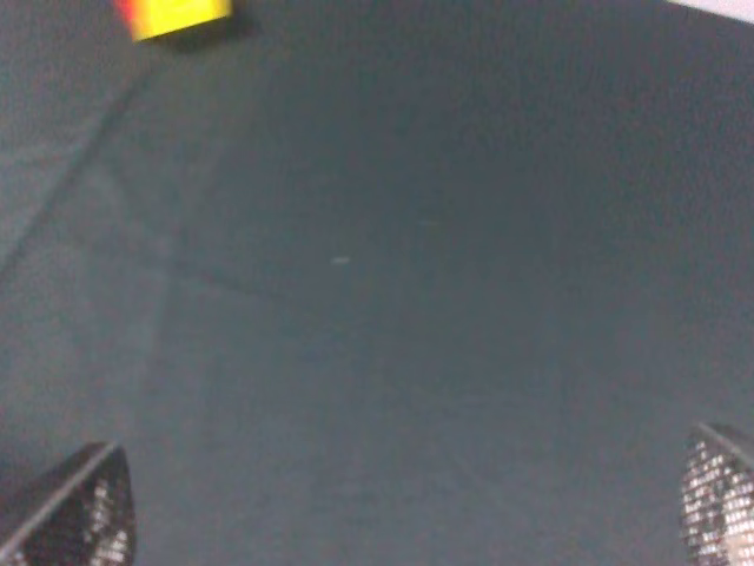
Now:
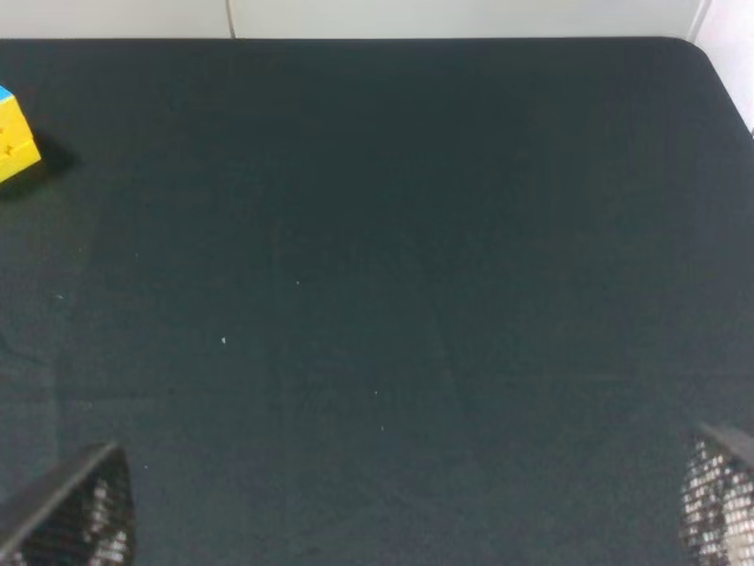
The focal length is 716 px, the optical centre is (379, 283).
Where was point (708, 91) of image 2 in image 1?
out of view
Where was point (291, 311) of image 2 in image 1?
[413, 250]
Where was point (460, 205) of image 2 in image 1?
[619, 187]
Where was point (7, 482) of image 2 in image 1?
[105, 338]
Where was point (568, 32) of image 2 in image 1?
out of view
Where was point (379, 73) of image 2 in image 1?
[571, 18]
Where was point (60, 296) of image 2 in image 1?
[195, 168]
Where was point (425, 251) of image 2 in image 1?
[568, 226]
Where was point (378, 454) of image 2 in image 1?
[464, 423]
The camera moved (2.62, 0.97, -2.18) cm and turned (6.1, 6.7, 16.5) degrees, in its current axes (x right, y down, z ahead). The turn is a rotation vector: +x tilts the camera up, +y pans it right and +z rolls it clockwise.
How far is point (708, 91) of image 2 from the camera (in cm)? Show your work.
Same point in image 1: out of view, so can't triangulate
Depth ≈ 60.9 cm
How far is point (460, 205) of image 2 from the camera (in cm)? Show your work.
Same point in image 1: (619, 187)
Lens distortion: small
Corrected for the turn = (619, 187) rotated by (-6.1, -6.7, -16.5) degrees = (503, 215)
Parallax in x = 503 - 460 = 43 px
Pixels from centre = 503 - 379 = 124 px
Depth = (focal length · move right - pixels from centre · move ahead) / parallax = (716 · 2.62 - 124 · (-2.18)) / 43 = (1875.92 - (-270.32)) / 43 = 2146.24 / 43 = 49.9 cm
